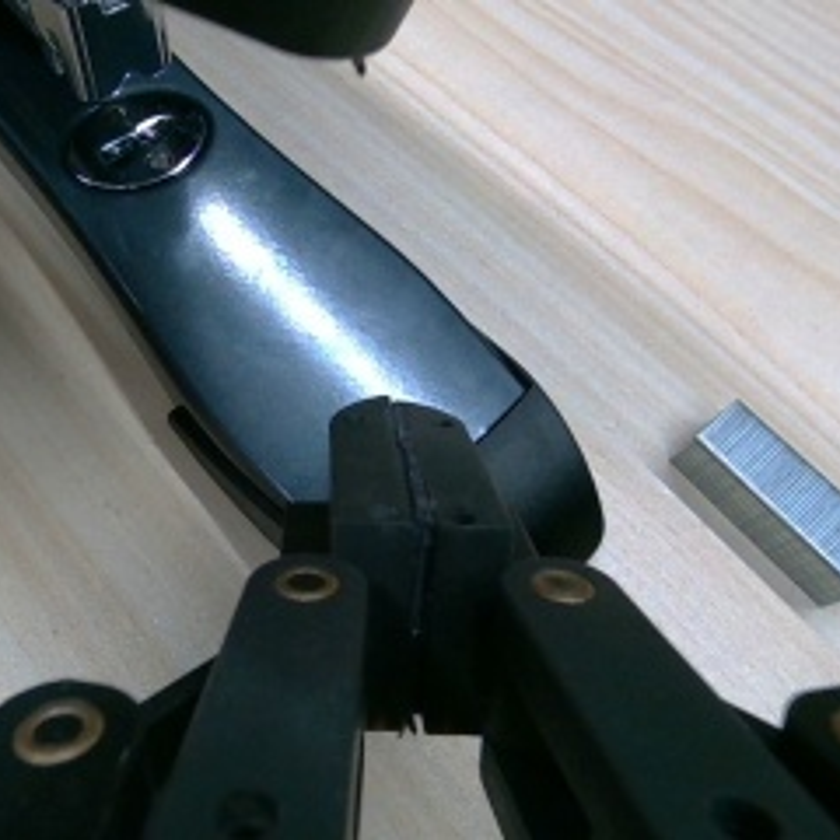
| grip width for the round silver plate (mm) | 25 |
